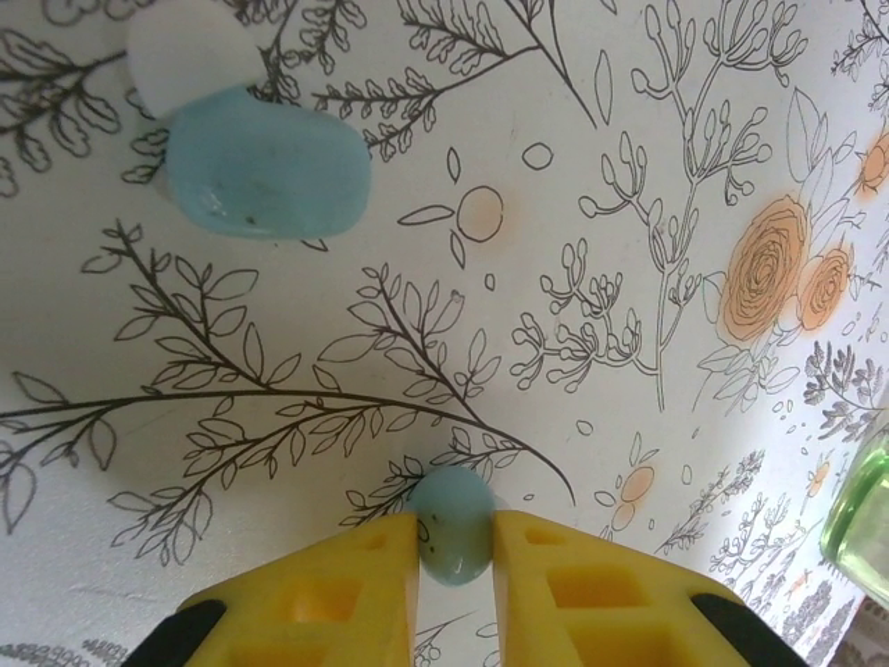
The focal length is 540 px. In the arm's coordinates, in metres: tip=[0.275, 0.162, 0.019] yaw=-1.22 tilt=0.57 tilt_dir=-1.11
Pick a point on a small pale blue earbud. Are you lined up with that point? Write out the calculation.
Small pale blue earbud: pixel (453, 539)
Going straight down, the gripper lands at: (455, 539)
Offset right in the picture ≈ -0.001 m
Offset up in the picture ≈ 0.001 m
Picture right, in the arm's axes = (cos(yaw), sin(yaw)) = (cos(-1.22), sin(-1.22)) = (0.344, -0.939)
Picture up, in the arm's axes = (-sin(yaw), cos(yaw)) = (0.939, 0.344)
Move = offset right × picture right + offset up × picture up = -0.001 × (0.344, -0.939) + 0.001 × (0.939, 0.344) = (0.001, 0.001) m
Target = tip + move = (0.275, 0.162) + (0.001, 0.001) = (0.276, 0.163) m
Distance to move = √(0.001² + 0.001²) = 0.001 m
Lined up (within 0.02 m)? 0.001 < 0.02, so yes
